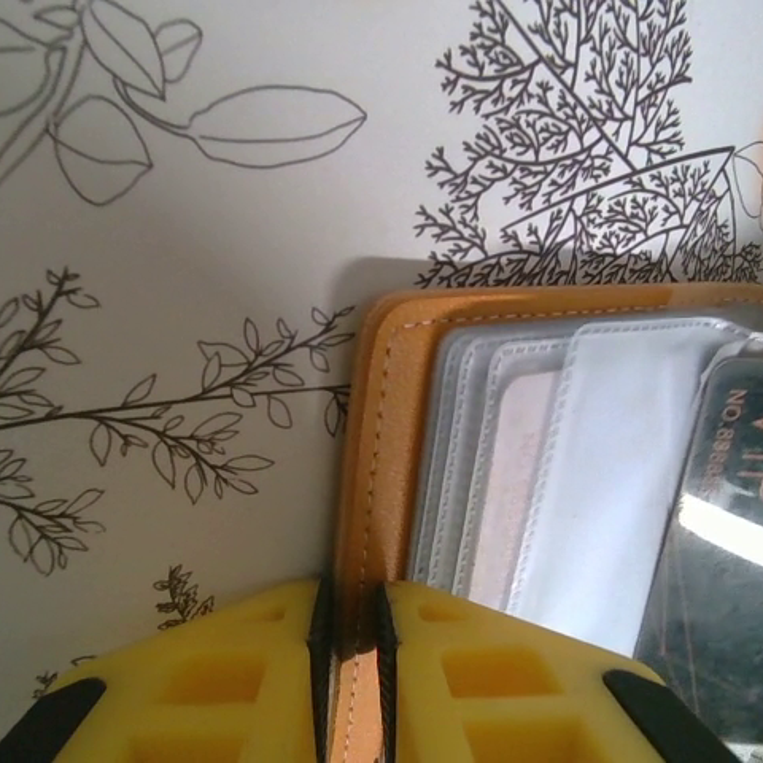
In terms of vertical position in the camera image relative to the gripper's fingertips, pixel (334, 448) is further up.
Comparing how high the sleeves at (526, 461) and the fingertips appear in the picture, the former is higher.
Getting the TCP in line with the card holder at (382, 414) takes 0.4 centimeters right and 3.2 centimeters up.
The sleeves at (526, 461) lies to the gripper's right.
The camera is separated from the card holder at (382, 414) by 8.2 centimeters.
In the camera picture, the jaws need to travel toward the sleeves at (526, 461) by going up.
